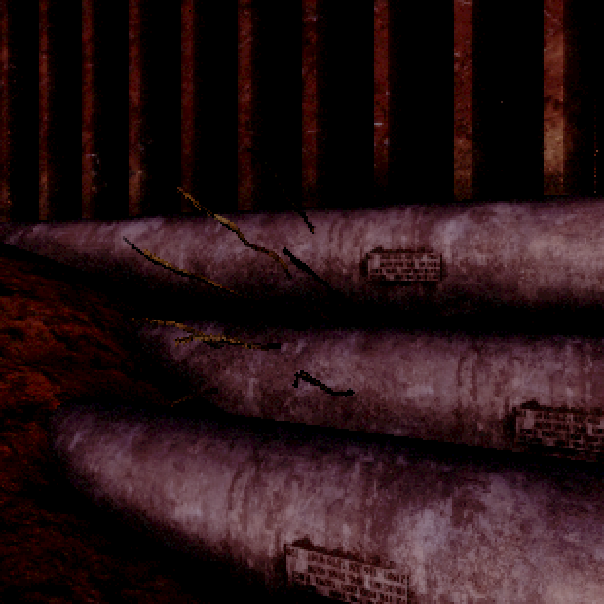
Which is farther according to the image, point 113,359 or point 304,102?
point 304,102

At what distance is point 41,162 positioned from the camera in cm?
527

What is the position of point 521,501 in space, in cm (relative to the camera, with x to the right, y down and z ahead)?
(62, 58, 206)

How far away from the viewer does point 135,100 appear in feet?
16.1

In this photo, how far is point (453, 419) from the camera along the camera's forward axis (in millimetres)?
2989

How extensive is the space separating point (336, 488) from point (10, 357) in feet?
6.05

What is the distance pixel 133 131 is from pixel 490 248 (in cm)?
299

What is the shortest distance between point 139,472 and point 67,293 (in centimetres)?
180

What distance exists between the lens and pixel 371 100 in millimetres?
4346

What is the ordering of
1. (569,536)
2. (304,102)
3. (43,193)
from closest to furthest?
(569,536), (304,102), (43,193)

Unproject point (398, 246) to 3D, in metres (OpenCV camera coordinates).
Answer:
(0.50, -0.32, 3.61)

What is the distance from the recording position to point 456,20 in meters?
4.14

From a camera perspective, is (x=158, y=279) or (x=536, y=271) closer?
(x=536, y=271)

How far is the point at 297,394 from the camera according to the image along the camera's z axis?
3.21 meters

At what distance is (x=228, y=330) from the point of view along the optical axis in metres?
3.46

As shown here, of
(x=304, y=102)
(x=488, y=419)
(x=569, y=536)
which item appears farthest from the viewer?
(x=304, y=102)

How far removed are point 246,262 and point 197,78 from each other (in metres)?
1.80

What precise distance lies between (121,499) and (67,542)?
263 millimetres

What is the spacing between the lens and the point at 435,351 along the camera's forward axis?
308 centimetres

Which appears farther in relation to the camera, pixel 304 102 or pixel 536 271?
pixel 304 102

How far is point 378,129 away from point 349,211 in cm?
82

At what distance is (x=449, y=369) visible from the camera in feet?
9.92

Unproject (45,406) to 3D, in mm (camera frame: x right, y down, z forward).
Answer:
(-1178, 478, 2719)
